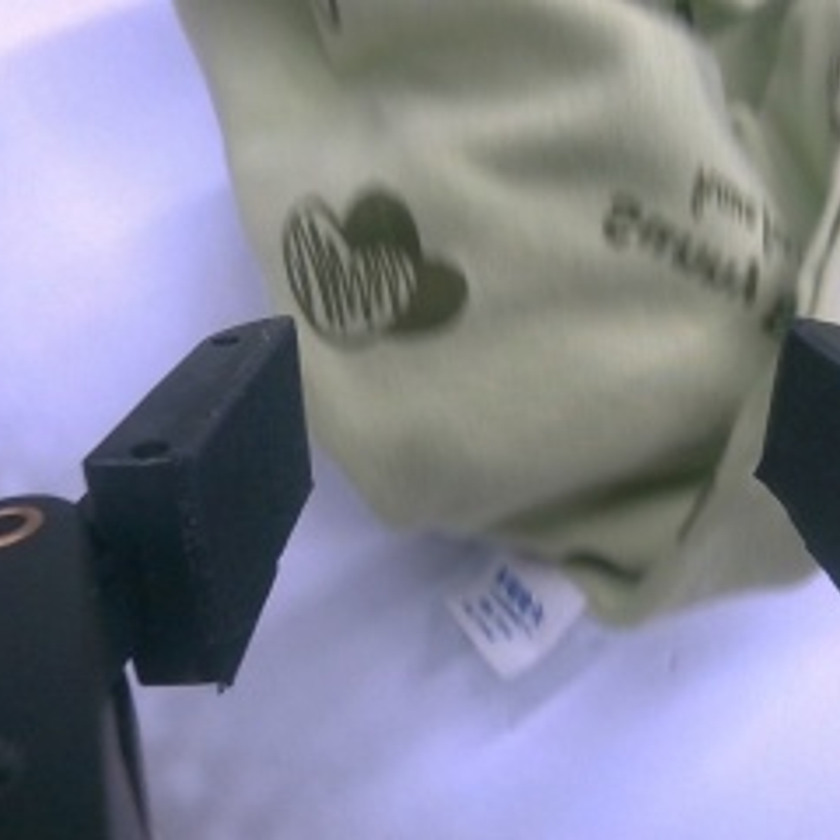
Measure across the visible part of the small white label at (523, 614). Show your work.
Actual size ≈ 2.2 cm
Edges: (487, 567), (551, 650)
Size in the image = √((551 - 487)² + (650 - 567)²) = 105 px
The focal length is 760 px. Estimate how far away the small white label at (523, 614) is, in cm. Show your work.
Depth = focal length · actual size / size in the image = 760 · 2.2 / 105 = 15.9 cm
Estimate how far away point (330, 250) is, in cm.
12.0
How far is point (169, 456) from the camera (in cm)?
7.1
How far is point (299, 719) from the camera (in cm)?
15.1
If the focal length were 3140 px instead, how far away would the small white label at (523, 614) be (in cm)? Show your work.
Depth = focal length · actual size / size in the image = 3140 · 2.2 / 105 = 65.8 cm
